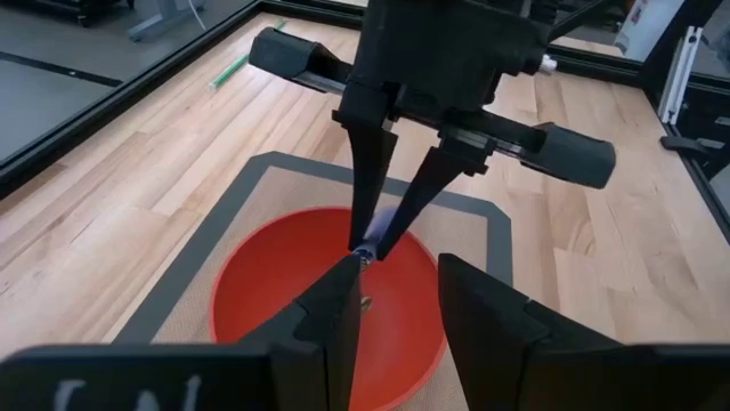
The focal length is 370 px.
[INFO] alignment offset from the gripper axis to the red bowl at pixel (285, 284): 0.08 metres left / 0.10 metres down.
